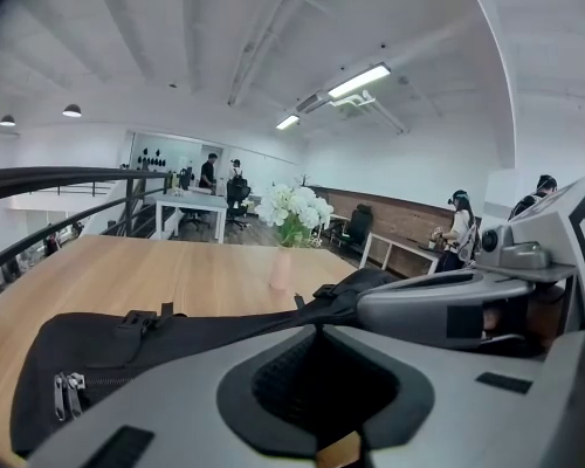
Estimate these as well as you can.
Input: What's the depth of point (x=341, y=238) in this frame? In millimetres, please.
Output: 3568 mm
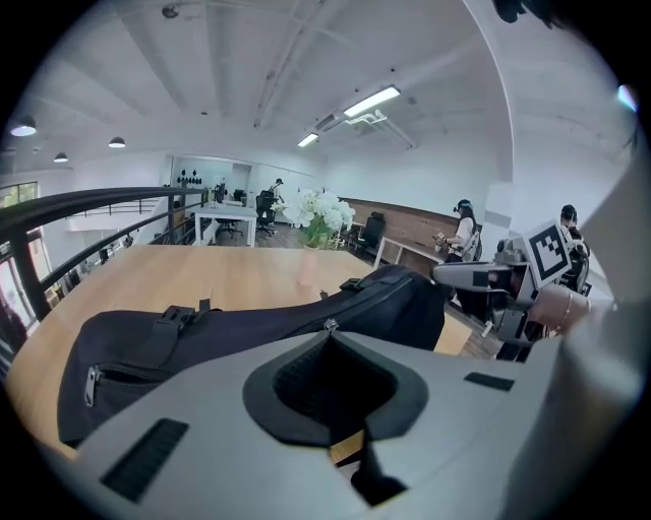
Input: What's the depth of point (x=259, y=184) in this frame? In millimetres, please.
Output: 4679 mm
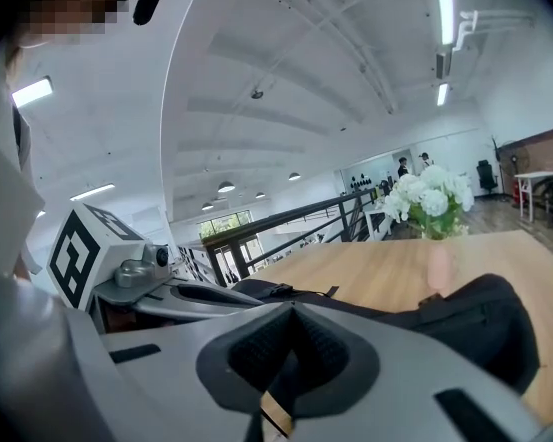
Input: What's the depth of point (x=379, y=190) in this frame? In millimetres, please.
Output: 2849 mm
